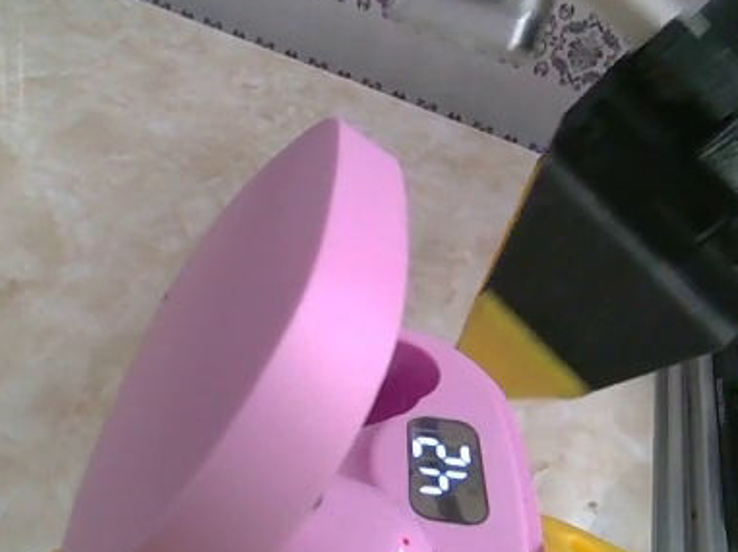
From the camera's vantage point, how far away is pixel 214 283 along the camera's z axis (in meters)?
0.082

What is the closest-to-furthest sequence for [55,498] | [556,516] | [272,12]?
[55,498], [556,516], [272,12]

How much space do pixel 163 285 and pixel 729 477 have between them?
0.337m

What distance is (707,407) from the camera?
47.8 cm

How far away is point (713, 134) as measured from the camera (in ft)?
0.531

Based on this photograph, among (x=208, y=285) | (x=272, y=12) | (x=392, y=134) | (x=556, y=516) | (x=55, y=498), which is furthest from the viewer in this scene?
(x=272, y=12)

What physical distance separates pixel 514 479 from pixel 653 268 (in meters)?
0.105

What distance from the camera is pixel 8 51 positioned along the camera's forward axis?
1.911 feet

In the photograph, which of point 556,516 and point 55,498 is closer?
point 55,498

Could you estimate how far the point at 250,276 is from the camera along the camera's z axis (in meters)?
0.073

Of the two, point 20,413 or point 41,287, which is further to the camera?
point 41,287

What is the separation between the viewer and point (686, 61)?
158mm

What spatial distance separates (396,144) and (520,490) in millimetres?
560

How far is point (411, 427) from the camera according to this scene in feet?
0.290

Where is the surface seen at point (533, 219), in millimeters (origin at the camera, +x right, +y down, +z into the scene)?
(38, -13, 178)

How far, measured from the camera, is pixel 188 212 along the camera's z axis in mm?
490

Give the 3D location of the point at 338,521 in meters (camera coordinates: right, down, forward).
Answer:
(-0.003, 0.023, 0.070)

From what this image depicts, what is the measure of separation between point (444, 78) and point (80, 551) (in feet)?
2.367

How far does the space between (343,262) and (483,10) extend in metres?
0.150

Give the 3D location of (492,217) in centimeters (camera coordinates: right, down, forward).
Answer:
(9.3, -4.4, 58.1)

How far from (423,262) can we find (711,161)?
1.164 ft

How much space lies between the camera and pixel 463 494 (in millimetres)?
81

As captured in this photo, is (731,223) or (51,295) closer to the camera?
(731,223)
